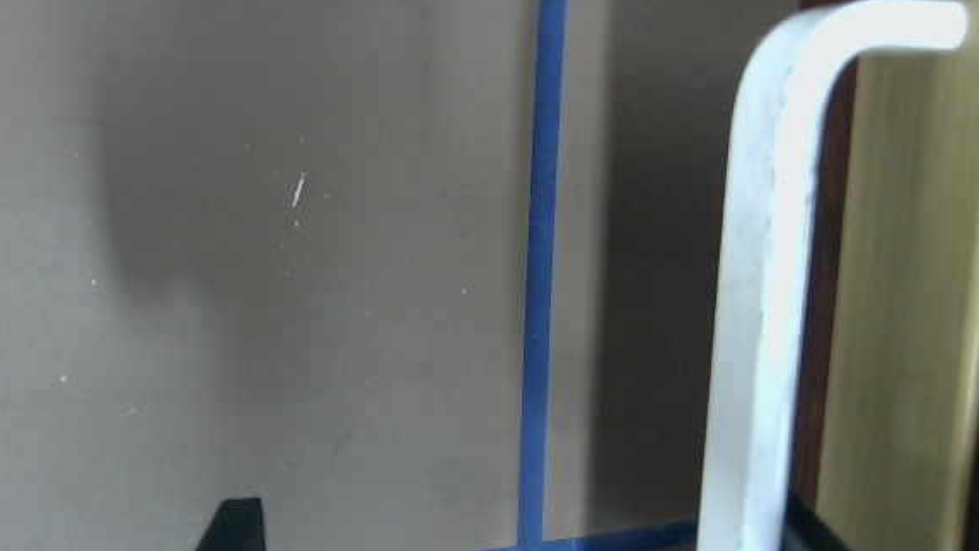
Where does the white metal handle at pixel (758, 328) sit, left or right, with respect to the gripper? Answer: right
